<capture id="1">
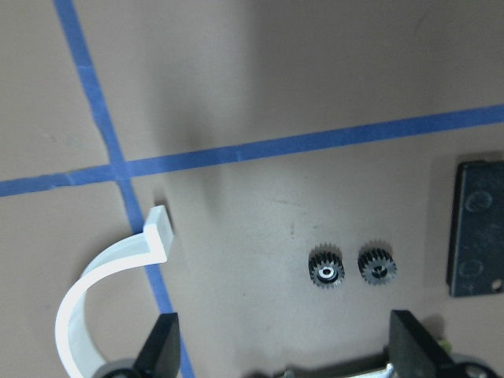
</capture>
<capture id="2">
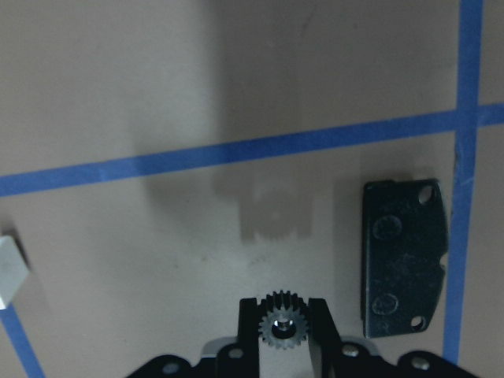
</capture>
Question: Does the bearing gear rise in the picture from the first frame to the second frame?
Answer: No

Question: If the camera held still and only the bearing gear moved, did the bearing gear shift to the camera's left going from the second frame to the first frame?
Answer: No

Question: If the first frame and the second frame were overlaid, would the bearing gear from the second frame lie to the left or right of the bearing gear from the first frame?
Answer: Left

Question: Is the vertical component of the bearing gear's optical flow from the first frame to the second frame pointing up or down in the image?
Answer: Down

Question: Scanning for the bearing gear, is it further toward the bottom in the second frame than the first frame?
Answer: Yes

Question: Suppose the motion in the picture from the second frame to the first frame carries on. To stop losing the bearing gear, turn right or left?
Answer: Right

